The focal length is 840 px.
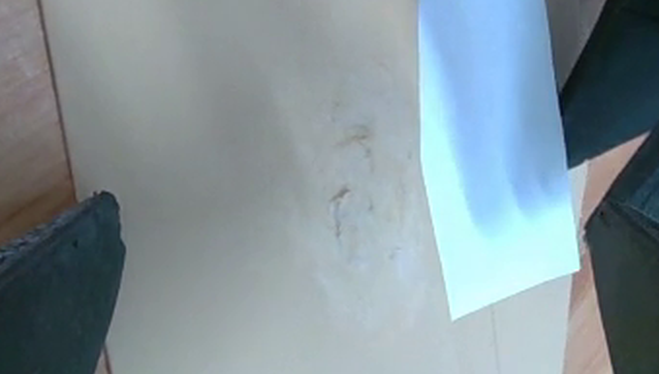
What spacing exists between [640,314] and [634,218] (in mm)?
16

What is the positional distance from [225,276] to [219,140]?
0.093 feet

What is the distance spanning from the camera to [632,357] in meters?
0.13

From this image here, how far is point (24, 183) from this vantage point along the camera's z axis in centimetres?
14.6

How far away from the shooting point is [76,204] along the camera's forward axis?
0.457ft

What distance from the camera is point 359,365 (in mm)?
205

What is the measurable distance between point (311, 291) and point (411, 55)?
0.201ft

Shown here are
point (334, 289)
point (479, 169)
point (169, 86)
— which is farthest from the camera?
point (479, 169)

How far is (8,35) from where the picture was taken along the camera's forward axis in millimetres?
140

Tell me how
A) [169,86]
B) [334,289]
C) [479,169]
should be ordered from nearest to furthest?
[169,86] < [334,289] < [479,169]

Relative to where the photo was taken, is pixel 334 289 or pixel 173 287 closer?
pixel 173 287

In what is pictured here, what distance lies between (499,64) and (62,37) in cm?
11.4

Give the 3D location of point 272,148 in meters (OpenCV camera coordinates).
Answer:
(-0.012, -0.008, 0.179)

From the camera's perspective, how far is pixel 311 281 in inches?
7.54

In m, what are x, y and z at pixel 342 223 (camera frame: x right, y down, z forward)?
(0.003, 0.008, 0.195)

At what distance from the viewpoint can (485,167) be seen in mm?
218

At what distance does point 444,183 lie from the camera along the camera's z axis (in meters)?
0.21

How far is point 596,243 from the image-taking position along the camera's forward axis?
0.486ft

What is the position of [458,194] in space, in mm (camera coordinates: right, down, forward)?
(34, 2, 217)

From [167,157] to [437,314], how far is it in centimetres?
9.1

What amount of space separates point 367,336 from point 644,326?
9.1 cm

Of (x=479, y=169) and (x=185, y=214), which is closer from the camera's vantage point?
(x=185, y=214)

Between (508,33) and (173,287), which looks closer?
(173,287)
